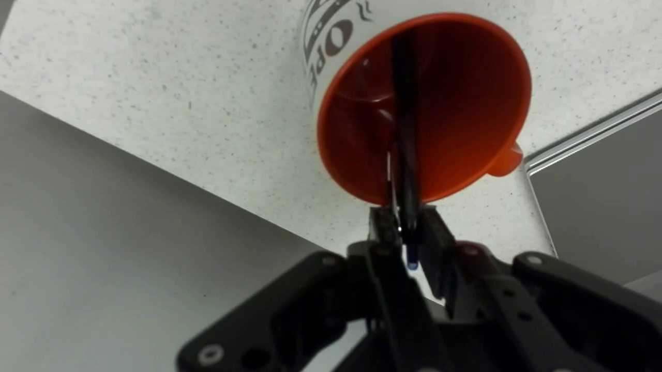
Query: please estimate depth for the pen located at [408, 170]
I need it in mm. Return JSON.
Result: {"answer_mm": 161}
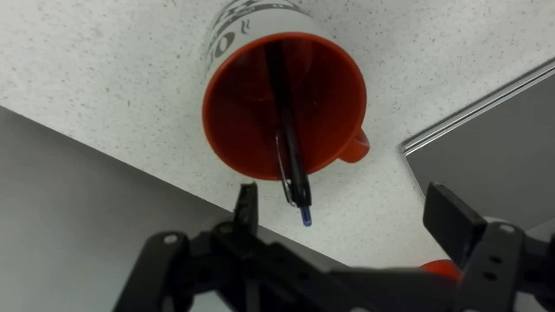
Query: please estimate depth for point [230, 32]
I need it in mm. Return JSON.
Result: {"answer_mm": 158}
